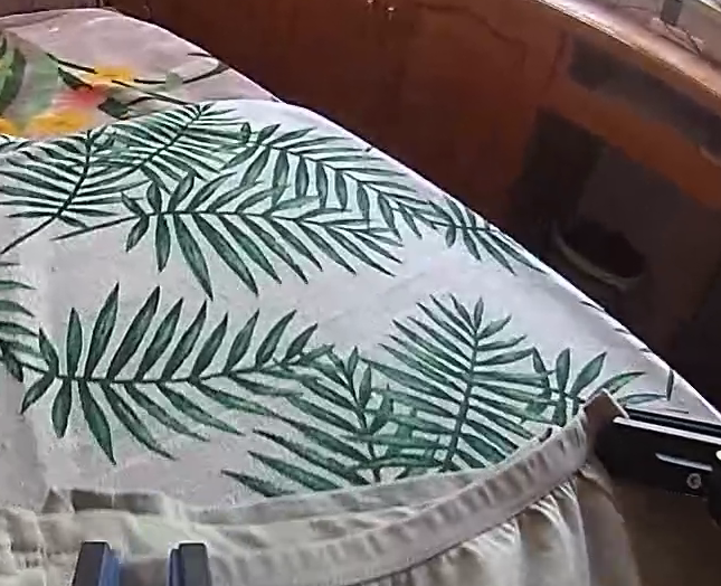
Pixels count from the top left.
<question>Can you tell how far pixel column 679, row 95 is from the camera?</question>
<answer>106.5 cm</answer>
<question>60 cm — is pixel column 424, row 82 closer than that to the camera? Write 1 for yes and 0 for no.</question>
<answer>0</answer>
<question>what is distance of pixel column 575, row 577 to the camera</question>
<answer>18.1 cm</answer>
<question>Pixel column 250, row 116 — depth?</question>
<answer>37.9 cm</answer>
<question>Give me the depth of pixel column 638, row 114.</question>
<answer>112.5 cm</answer>
